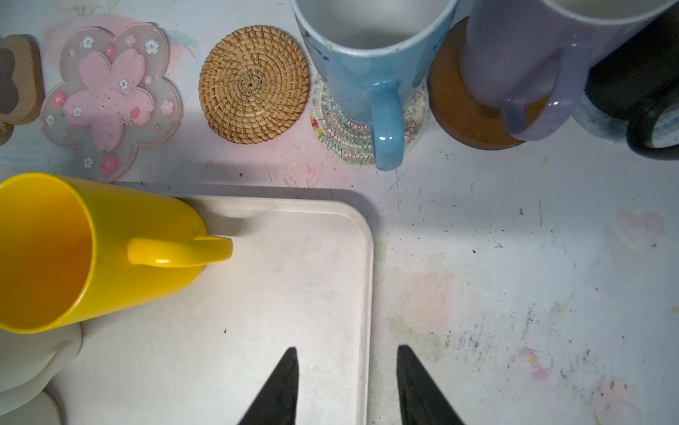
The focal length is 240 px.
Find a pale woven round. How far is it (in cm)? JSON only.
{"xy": [253, 84], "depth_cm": 22.7}
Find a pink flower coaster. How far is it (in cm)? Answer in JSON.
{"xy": [111, 109], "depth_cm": 24.6}
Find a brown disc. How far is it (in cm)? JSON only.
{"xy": [468, 120], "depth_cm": 19.9}
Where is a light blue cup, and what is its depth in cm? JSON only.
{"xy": [399, 46], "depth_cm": 10.5}
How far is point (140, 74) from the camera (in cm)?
24.6
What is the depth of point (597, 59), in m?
0.127
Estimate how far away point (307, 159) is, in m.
0.223
